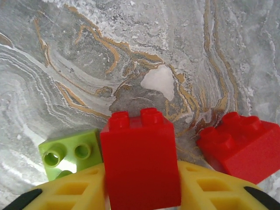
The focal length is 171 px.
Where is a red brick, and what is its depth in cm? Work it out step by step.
Pixel: (140, 157)
Opposite edges: (104, 164), (177, 155)
Span in the image = √((177 − 104)² + (164 − 155)²) = 74 px
Physical span ≈ 3.1 cm
Distance from the camera = focal length × physical span / span in the image = 171 × 3.1 / 74 = 7.2 cm
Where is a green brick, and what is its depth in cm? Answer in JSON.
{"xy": [70, 153], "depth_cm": 9.3}
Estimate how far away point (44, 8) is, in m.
0.09
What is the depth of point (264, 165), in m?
0.08
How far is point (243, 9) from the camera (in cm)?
10.2
